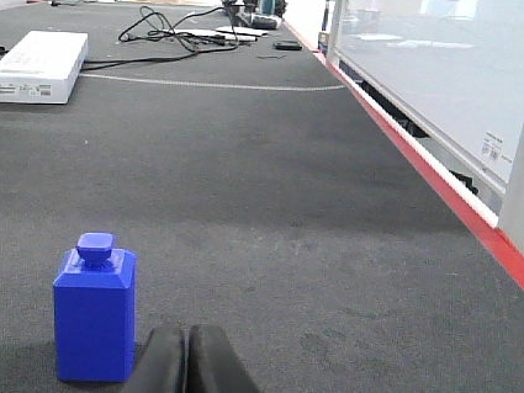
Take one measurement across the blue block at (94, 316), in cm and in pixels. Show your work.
True size ~ 9.4 cm
Edges: (94, 233), (94, 381)
Size in the image = 381 - 233 = 148 px
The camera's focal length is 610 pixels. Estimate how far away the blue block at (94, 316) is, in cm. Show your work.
Depth = focal length * true size / size in the image = 610 * 9.4 / 148 = 38.7 cm
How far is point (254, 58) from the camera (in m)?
1.670
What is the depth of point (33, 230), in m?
0.593
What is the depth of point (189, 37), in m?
1.990
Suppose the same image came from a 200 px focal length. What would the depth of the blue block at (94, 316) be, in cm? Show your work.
Depth = focal length * true size / size in the image = 200 * 9.4 / 148 = 12.7 cm
